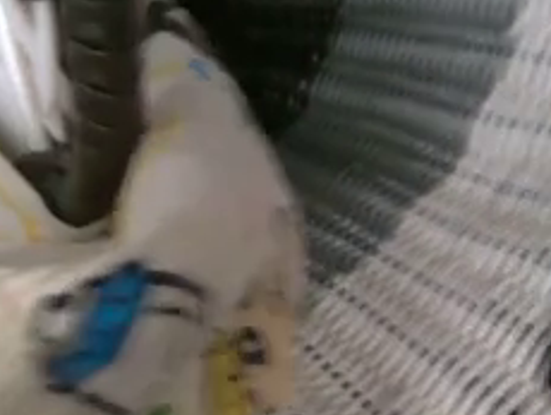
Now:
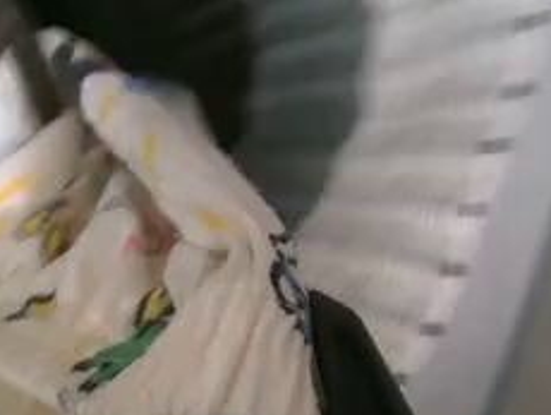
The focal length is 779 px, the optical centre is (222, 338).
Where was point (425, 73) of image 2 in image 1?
out of view
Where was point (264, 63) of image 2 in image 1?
[337, 52]
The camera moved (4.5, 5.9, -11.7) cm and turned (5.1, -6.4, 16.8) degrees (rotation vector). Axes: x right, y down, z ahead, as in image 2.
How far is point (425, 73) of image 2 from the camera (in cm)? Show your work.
In image 1: out of view, so can't triangulate
Depth ≈ 47.1 cm
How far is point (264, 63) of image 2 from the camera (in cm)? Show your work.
In image 1: (337, 52)
Lens distortion: small
With the camera's turn undone = (337, 52) rotated by (-5.1, 6.4, -16.8) degrees = (344, 90)
Shift in x = 344 - 264 = 80 px
Pixels from centre = 344 - 222 = 122 px
Depth = (focal length · move right - pixels from centre · move ahead) / shift = (779 · 4.5 - 122 · (-11.7)) / 80 = (3505.5 - (-1427.4)) / 80 = 4932.9 / 80 = 61.7 cm
